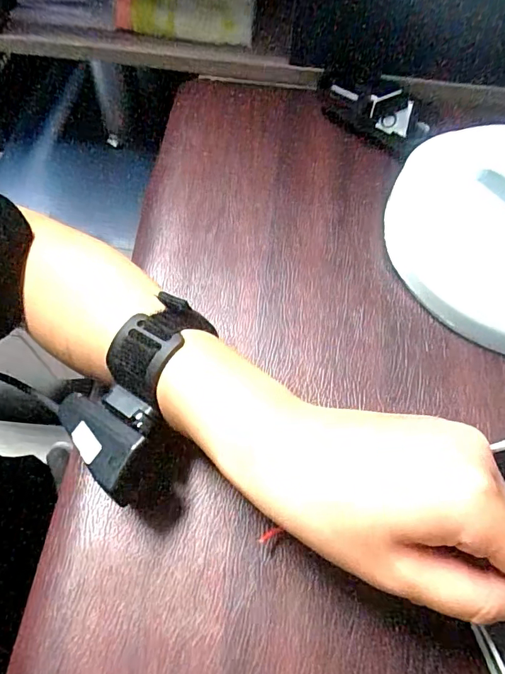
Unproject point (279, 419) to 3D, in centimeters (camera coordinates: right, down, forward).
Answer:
(1.2, 3.7, 21.7)

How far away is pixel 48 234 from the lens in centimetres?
31.6

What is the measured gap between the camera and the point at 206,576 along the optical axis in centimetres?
26.1

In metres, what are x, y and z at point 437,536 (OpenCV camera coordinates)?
(0.063, 0.069, 0.164)

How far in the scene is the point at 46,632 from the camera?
24.7cm

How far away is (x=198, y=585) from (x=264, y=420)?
0.111 m

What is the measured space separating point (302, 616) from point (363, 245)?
250mm

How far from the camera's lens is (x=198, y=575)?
0.262 meters

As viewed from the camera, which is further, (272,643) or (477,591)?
(272,643)

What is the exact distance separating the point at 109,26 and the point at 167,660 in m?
0.543

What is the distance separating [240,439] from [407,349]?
0.559 ft

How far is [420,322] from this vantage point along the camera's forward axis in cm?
34.1

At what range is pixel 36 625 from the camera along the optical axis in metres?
0.249

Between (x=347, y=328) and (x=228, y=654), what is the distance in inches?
8.20

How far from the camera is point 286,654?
0.246m

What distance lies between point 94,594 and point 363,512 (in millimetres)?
166

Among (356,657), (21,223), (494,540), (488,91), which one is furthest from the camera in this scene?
(488,91)

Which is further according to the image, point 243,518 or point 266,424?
point 243,518

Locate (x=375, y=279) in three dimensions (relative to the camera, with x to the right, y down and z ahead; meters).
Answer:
(0.091, -0.042, 0.353)

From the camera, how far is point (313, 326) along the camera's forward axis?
336mm

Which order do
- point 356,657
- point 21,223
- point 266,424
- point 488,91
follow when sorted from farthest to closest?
1. point 488,91
2. point 21,223
3. point 356,657
4. point 266,424

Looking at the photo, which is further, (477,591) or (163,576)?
(163,576)

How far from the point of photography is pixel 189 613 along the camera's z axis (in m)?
0.253
